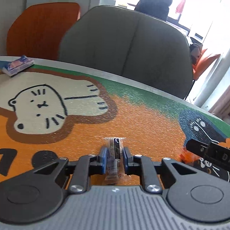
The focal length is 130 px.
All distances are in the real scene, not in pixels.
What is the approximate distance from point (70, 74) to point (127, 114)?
0.515ft

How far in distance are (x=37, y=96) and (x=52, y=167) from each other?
0.572ft

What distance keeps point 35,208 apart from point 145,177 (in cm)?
6.2

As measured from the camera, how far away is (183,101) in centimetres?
31.0

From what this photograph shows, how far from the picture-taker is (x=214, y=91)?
1371mm

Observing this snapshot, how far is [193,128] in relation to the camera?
250 mm

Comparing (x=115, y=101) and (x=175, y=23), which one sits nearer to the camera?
(x=115, y=101)

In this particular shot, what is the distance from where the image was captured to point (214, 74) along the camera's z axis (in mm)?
1252

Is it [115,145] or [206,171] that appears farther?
[206,171]

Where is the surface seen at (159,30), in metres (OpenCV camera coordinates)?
(0.159, -0.304, 0.384)

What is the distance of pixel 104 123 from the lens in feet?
0.675

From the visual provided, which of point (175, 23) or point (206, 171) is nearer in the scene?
point (206, 171)

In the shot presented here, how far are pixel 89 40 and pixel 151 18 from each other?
9.68 inches

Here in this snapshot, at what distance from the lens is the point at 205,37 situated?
1.527 m

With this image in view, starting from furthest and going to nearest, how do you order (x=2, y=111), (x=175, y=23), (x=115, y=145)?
(x=175, y=23) > (x=2, y=111) > (x=115, y=145)

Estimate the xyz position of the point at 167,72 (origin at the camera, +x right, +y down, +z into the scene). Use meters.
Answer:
(0.182, -0.150, 0.419)

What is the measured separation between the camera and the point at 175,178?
64 millimetres

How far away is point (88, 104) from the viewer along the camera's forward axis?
0.223 meters

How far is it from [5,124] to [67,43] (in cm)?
33.8

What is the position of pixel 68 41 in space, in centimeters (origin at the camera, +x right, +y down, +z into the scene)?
(-15.8, -24.9, 37.3)

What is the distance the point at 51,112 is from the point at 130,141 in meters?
0.131

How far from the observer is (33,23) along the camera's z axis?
0.481m

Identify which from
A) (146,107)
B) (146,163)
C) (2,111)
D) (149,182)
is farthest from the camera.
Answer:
(146,107)
